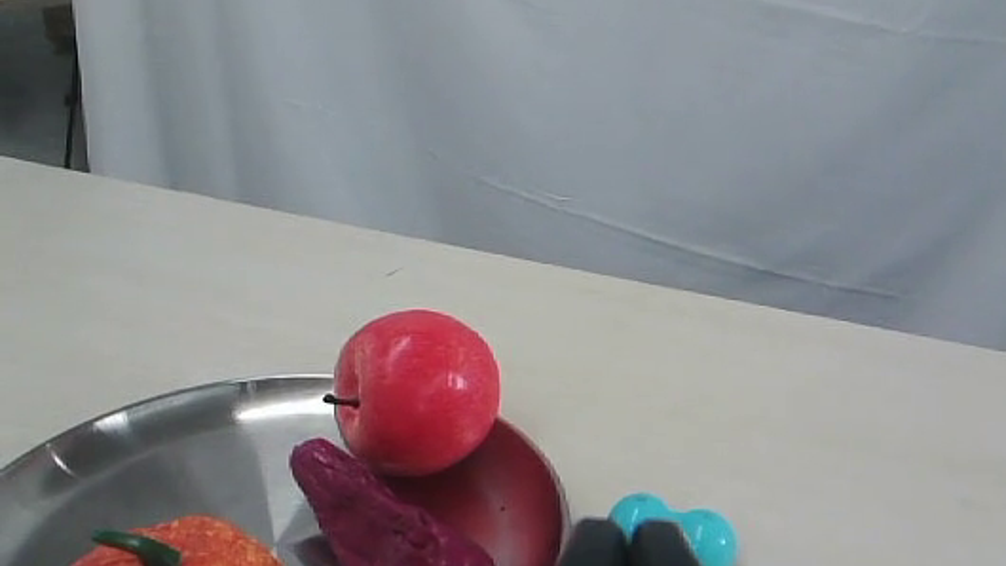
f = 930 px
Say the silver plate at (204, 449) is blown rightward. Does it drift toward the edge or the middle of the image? The middle
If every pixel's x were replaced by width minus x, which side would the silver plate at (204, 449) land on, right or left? Right
